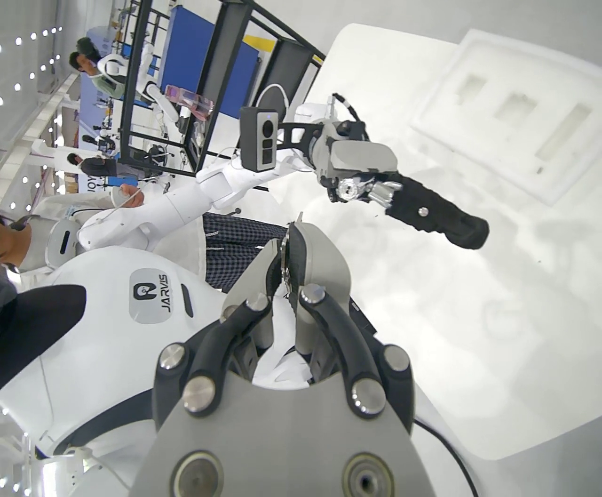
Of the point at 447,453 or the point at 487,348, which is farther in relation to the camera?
the point at 447,453

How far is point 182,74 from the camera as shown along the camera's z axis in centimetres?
153.8

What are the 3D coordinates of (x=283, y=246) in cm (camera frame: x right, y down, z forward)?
(-0.5, 0.3, 12.2)

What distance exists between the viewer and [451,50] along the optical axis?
0.446m

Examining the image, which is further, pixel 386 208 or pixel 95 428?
pixel 95 428

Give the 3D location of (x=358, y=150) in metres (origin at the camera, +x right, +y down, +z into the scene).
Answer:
(0.062, -0.084, 0.207)

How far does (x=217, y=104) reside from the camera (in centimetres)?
94.7

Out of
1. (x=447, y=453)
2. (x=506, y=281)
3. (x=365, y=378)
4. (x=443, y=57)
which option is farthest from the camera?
(x=447, y=453)

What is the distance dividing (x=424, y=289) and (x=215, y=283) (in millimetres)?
796

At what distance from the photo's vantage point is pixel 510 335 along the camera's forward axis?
1.218ft

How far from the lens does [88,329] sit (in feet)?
0.906

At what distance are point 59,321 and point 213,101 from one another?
1.002 metres

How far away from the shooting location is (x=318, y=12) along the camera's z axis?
151.5 centimetres

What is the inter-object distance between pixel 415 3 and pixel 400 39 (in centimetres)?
91.8

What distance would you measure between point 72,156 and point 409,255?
15.137 ft

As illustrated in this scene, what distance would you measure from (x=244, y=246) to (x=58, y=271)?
739 millimetres

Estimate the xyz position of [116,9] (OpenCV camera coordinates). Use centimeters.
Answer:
(-346.6, -462.7, 399.4)

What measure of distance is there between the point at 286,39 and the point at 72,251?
1.293m

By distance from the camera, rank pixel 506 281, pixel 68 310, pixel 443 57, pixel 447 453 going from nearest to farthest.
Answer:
pixel 68 310, pixel 506 281, pixel 443 57, pixel 447 453

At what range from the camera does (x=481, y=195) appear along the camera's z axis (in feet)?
1.345

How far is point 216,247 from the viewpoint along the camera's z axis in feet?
3.209

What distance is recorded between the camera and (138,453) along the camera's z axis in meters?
0.274

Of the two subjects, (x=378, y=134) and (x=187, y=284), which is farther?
(x=378, y=134)
